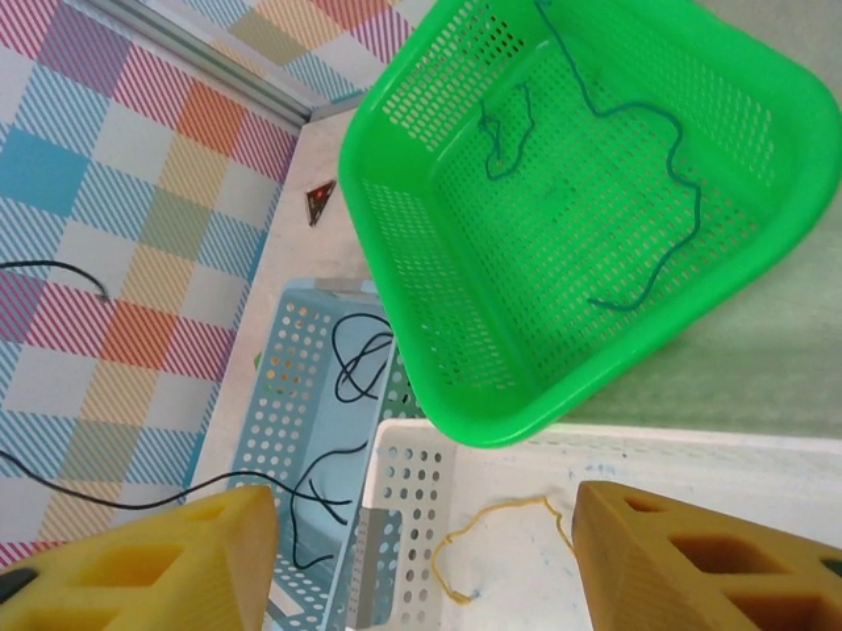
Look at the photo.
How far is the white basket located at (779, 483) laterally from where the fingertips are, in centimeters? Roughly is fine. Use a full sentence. The left-right offset of the white basket located at (779, 483) with respect to the end effector is 19 cm right.
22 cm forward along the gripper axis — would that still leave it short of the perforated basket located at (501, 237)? Yes
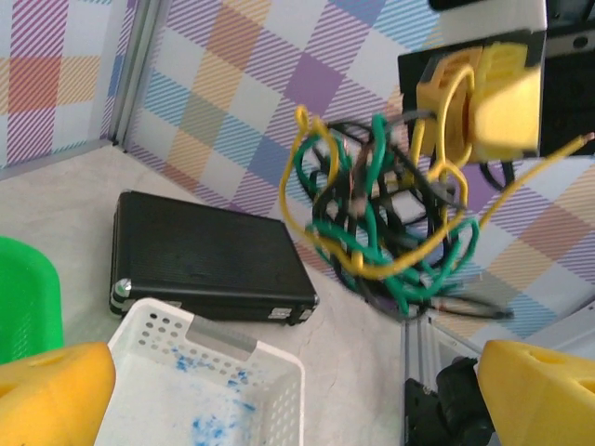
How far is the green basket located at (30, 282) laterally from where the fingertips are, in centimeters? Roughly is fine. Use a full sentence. The left-right offset of the green basket located at (30, 282) with respect to the end effector is 26 cm left.
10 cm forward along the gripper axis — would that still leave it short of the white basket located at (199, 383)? Yes
